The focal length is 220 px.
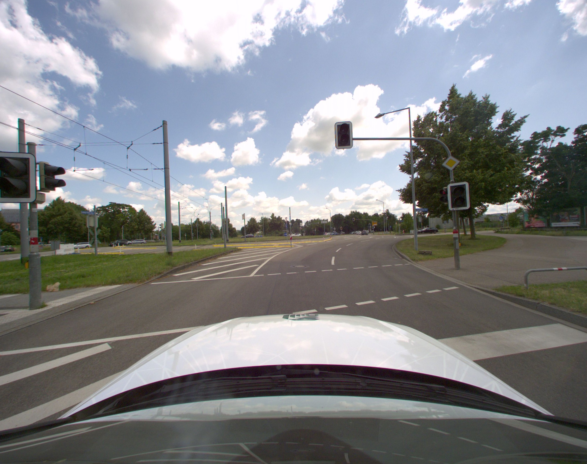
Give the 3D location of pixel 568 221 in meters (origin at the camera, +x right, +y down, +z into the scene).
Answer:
(40.55, -1.44, 32.91)

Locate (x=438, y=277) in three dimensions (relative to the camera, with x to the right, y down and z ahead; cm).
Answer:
(451, 149, 704)

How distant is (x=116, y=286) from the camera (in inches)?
254

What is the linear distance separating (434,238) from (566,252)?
17.3 metres

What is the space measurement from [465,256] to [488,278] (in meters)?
5.34

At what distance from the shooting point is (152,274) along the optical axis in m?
7.59

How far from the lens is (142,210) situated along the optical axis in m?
71.2

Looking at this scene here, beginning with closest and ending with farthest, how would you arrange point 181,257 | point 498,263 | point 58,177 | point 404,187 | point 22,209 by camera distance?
1. point 58,177
2. point 498,263
3. point 181,257
4. point 22,209
5. point 404,187

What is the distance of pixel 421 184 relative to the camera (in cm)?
1785

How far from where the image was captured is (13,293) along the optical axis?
21.2 feet

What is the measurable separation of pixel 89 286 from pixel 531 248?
68.9 ft

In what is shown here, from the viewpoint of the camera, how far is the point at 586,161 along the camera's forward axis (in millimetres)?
35592

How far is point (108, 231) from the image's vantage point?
205ft

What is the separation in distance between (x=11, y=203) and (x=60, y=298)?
2.46 meters

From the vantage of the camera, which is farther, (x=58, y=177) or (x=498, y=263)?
(x=498, y=263)

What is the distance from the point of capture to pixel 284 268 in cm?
891

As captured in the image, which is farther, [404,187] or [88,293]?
[404,187]

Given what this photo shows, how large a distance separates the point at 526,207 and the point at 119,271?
58572 mm

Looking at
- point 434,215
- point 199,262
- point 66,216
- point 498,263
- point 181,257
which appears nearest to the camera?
point 498,263

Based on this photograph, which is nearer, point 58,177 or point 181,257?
point 58,177

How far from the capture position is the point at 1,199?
434cm

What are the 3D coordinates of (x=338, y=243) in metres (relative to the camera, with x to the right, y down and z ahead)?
(4.48, 1.41, 24.31)

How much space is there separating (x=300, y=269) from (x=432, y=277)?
456cm
